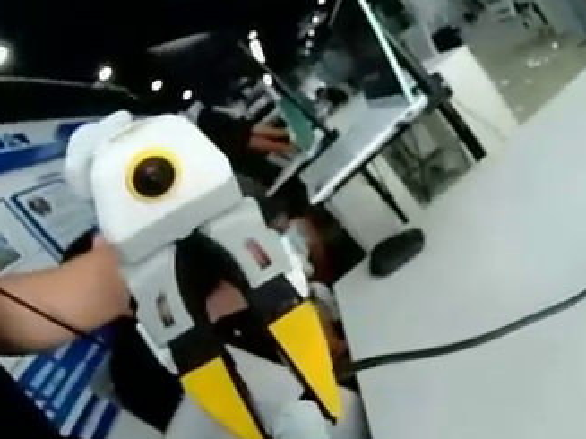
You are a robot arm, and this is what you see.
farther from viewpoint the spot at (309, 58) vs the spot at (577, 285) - the spot at (309, 58)
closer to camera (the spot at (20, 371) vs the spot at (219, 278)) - the spot at (219, 278)
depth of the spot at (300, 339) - 162 millimetres
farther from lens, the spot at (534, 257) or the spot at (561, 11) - the spot at (561, 11)
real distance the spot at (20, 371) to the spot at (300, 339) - 1477 millimetres
